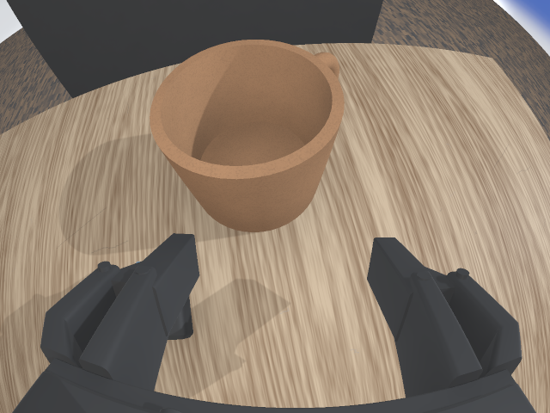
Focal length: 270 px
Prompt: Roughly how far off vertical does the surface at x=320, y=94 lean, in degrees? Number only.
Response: 1

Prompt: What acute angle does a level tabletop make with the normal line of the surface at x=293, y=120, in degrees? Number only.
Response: 2

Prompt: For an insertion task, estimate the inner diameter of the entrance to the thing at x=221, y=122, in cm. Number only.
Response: 7.0

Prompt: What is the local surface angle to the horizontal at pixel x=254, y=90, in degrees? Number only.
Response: 88

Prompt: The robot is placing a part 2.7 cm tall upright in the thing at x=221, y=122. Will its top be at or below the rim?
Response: Yes.

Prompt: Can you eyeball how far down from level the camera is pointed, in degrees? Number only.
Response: 68

